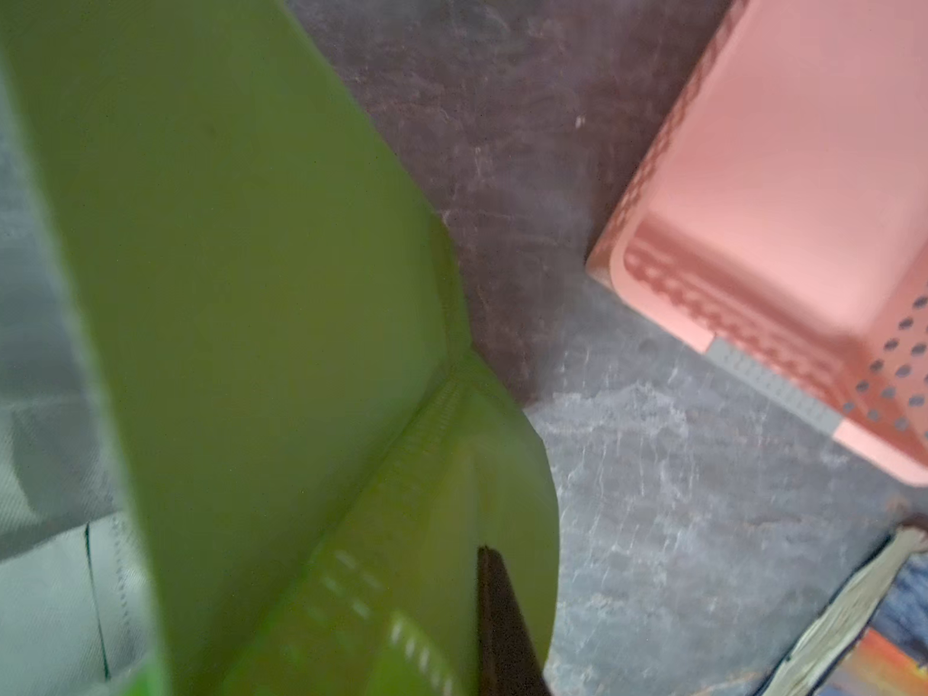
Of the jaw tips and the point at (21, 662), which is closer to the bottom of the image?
the point at (21, 662)
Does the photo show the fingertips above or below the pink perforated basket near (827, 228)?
below
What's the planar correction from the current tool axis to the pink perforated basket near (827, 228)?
23.8 cm right, 3.6 cm up
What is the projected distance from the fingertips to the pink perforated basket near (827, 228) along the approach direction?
approximately 21.2 cm
